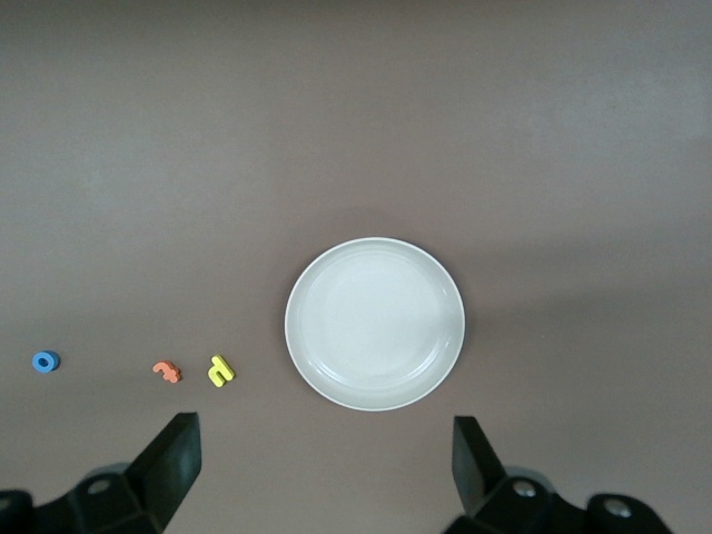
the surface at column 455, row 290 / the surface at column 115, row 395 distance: 41.8 cm
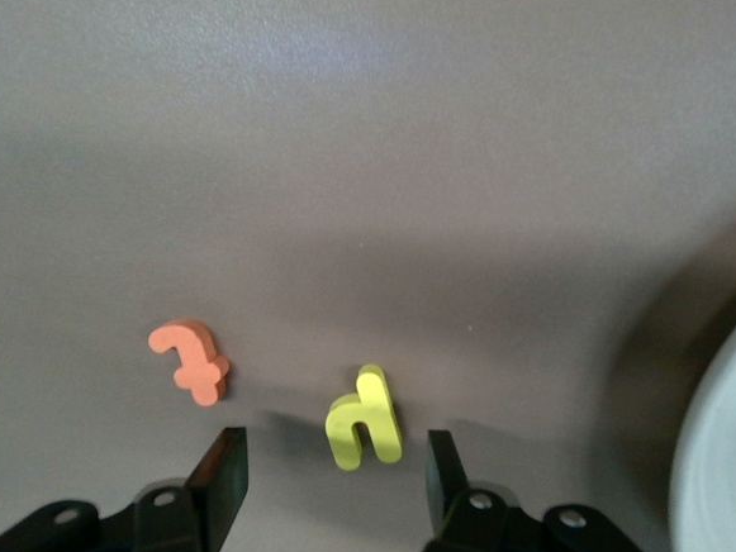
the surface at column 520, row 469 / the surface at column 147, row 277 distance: 14.3 cm
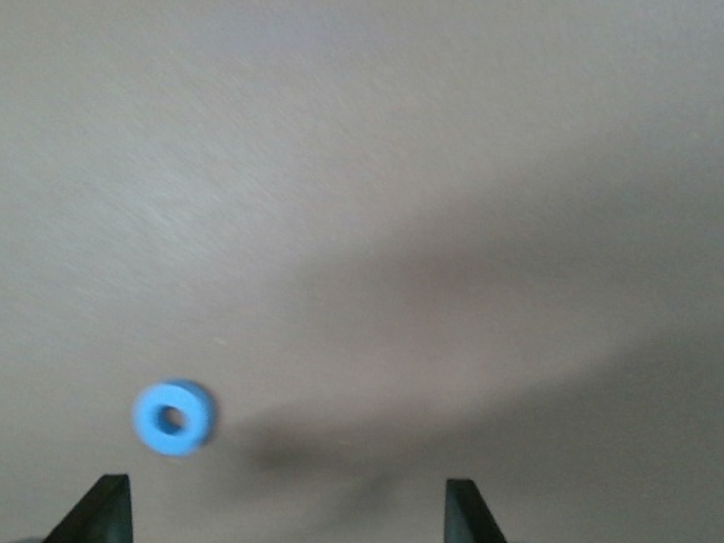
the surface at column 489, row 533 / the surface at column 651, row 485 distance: 9.2 cm
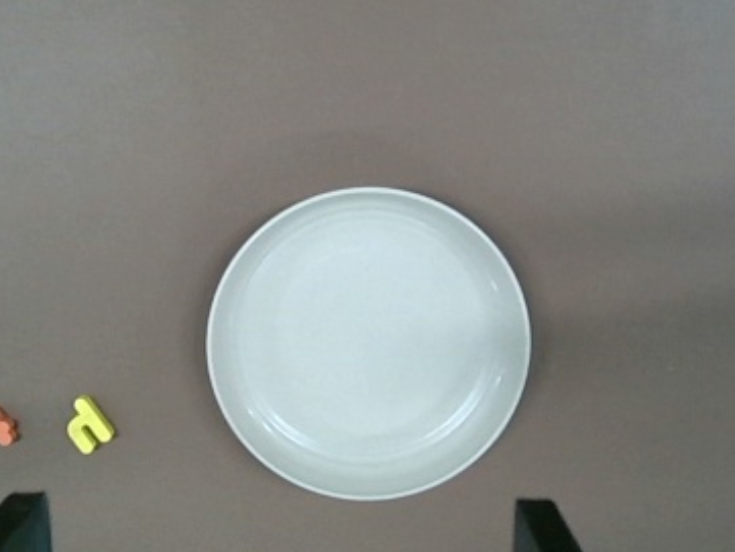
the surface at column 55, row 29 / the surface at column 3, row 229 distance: 12.9 cm
